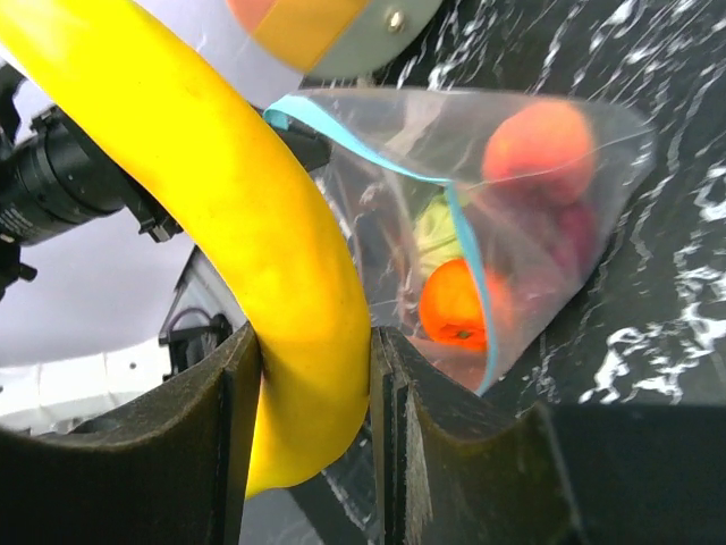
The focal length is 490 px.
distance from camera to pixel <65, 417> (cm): 47
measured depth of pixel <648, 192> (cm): 38
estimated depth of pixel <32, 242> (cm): 30
